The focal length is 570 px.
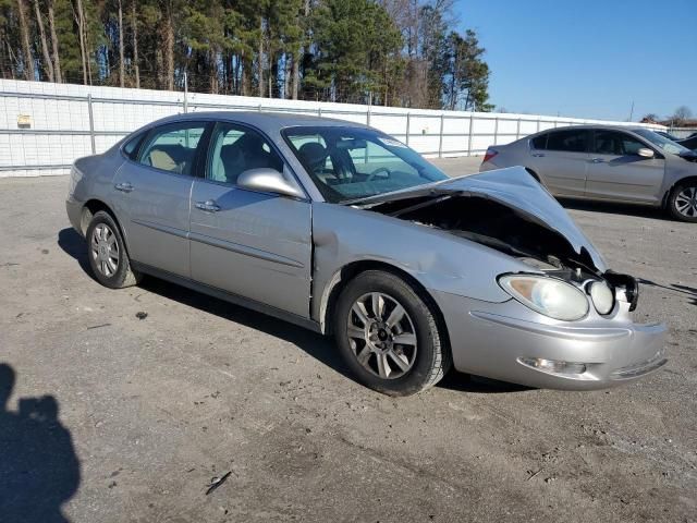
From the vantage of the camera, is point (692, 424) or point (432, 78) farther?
point (432, 78)

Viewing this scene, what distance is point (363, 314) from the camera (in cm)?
325

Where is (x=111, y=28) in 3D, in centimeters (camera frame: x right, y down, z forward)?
(-1478, -1451, 3566)

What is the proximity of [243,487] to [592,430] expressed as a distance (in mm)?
1818

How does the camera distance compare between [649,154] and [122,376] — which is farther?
[649,154]

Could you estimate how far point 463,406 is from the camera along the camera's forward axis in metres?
3.21

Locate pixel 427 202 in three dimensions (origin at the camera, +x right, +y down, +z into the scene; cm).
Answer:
(47, -36, 343)

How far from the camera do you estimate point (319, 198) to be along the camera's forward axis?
350 centimetres

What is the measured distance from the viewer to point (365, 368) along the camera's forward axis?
10.9 feet

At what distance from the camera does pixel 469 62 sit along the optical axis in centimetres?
5666

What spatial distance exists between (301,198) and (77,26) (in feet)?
106

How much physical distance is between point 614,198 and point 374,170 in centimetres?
727

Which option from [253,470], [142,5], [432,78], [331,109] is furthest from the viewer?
[432,78]

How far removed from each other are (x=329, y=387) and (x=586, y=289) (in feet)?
5.02

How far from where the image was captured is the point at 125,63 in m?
35.6

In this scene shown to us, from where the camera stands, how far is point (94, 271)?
521 centimetres

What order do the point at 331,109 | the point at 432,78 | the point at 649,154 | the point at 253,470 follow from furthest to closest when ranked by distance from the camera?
the point at 432,78 > the point at 331,109 > the point at 649,154 > the point at 253,470

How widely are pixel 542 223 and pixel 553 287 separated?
575mm

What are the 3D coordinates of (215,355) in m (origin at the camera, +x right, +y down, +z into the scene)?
(-0.88, 0.62, 3.79)

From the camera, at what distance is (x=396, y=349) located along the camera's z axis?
317cm

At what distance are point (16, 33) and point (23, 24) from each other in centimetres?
622

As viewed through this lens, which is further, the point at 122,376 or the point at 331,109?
the point at 331,109

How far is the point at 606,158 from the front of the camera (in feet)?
32.0
